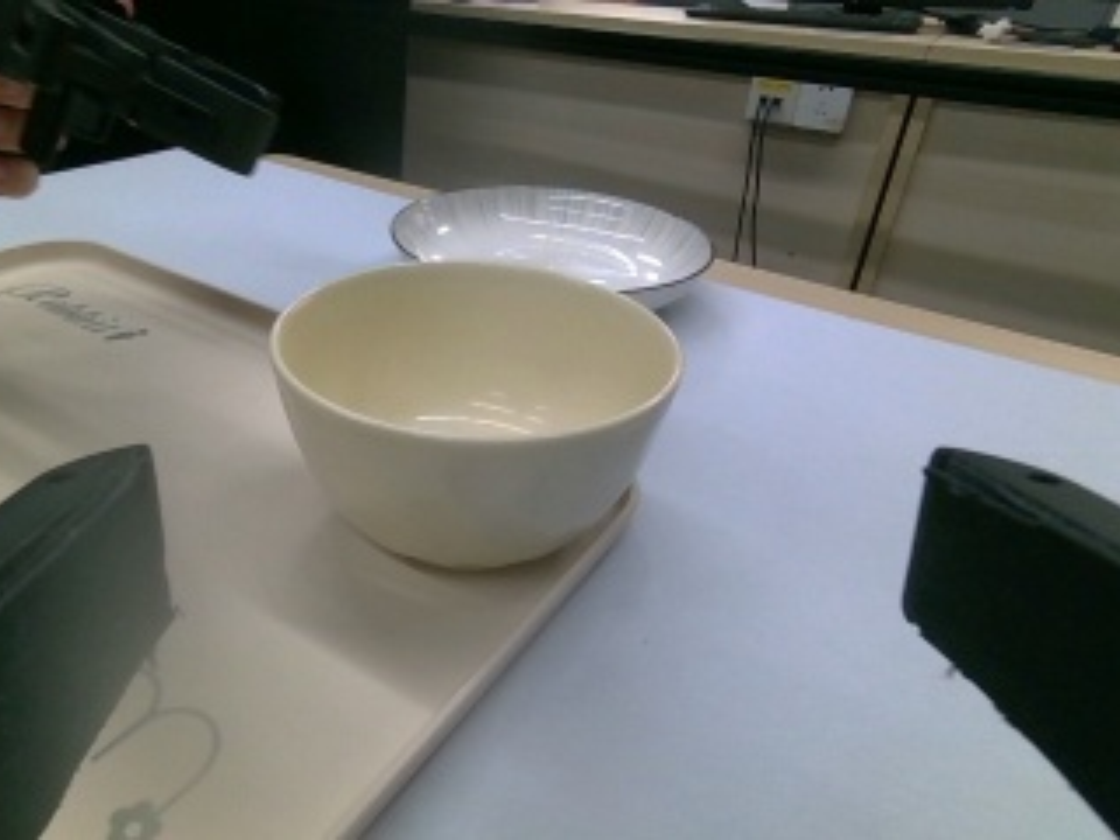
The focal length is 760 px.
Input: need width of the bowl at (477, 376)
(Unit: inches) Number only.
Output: 4.1
